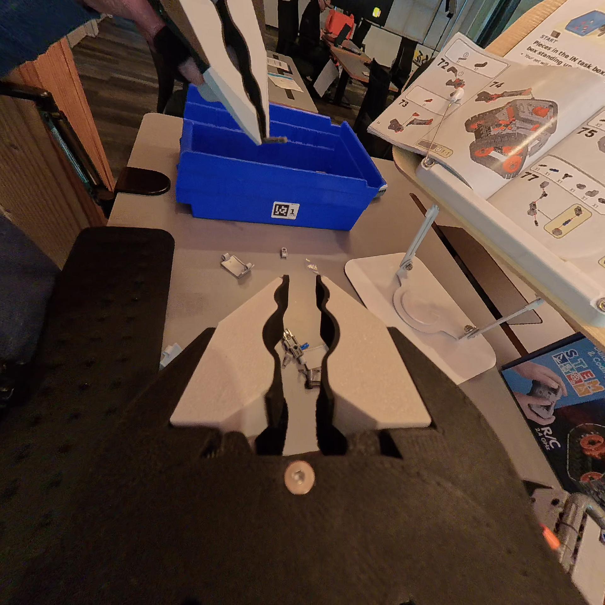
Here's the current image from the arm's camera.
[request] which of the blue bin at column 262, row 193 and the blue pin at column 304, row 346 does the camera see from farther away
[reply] The blue bin.
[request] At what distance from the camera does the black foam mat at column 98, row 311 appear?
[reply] 0.244 metres.
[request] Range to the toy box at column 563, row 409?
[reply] 0.289 metres.
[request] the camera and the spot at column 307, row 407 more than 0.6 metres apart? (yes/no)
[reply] No.
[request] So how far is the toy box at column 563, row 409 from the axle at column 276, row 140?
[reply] 0.424 metres.
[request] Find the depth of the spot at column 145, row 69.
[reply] 3.237 metres.
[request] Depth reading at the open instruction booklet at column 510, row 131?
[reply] 0.232 metres.
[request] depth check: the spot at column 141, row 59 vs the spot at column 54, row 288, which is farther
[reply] The spot at column 141, row 59.
